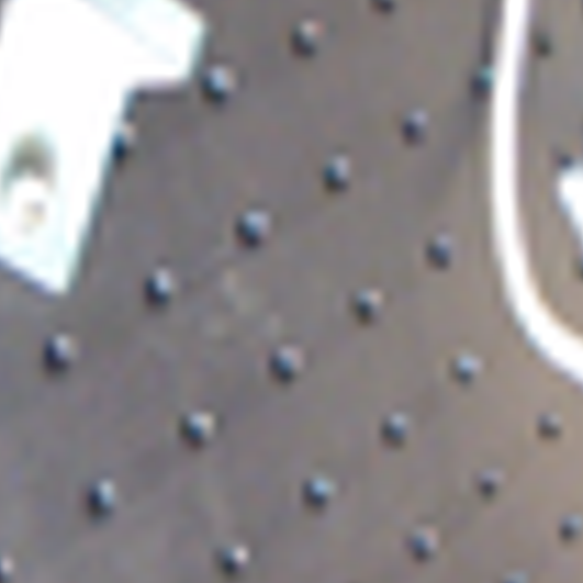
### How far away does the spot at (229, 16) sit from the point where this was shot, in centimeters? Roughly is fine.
26 centimeters

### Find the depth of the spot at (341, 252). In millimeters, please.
278 millimeters

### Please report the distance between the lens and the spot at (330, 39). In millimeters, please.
273 millimeters

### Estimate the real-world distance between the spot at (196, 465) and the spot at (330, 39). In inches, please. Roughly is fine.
3 inches

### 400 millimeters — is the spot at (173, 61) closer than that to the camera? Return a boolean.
true

